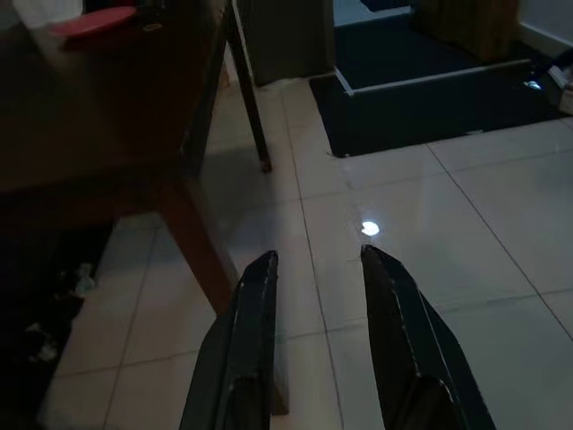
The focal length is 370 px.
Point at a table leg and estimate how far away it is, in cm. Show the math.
Position in the image: (190, 219)
Edges: (182, 252), (220, 234)
Size in the image = sqrt((220 - 182)**2 + (252 - 234)**2) = 42 px
Real size ~ 5.3 cm
Depth = focal length * real size / size in the image = 370 * 5.3 / 42 = 46.7 cm
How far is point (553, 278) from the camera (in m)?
0.962
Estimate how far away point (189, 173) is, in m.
0.394
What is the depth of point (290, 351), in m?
0.924
